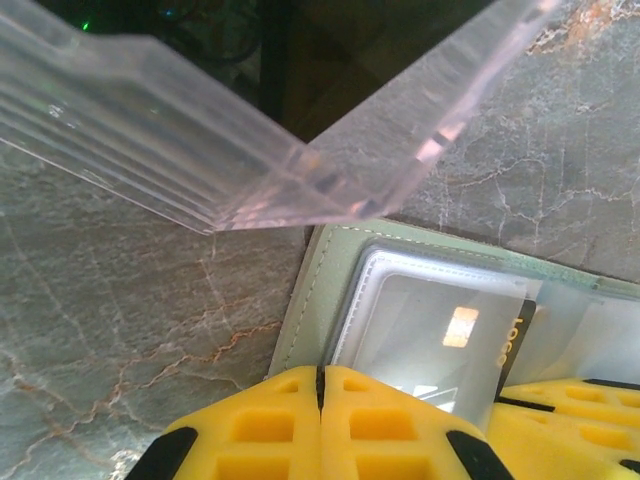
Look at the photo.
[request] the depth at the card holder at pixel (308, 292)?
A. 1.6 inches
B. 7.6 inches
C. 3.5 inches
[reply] C
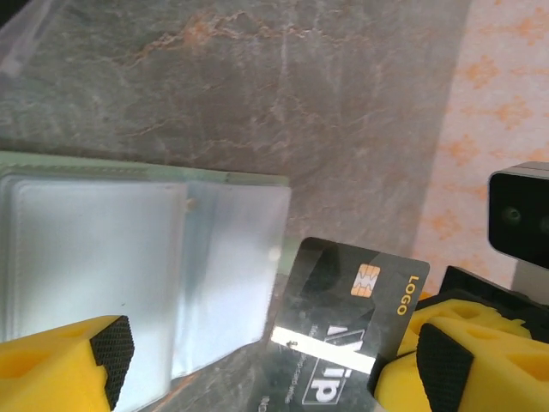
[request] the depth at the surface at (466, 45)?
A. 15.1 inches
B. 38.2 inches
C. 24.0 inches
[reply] C
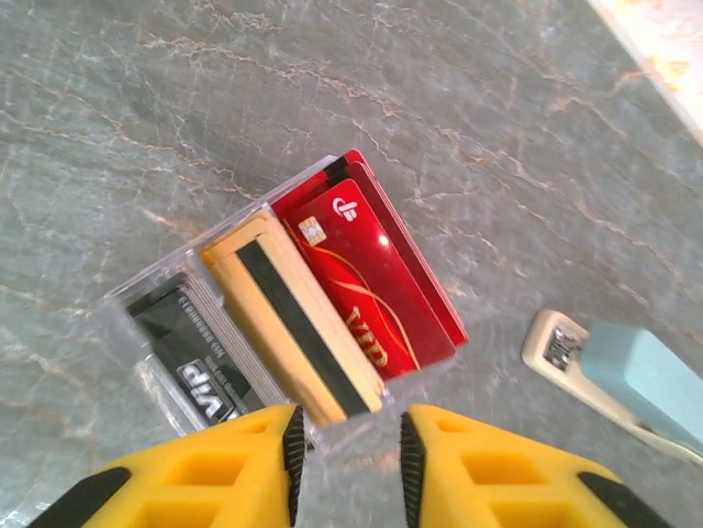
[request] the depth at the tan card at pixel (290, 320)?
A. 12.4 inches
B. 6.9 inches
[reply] B
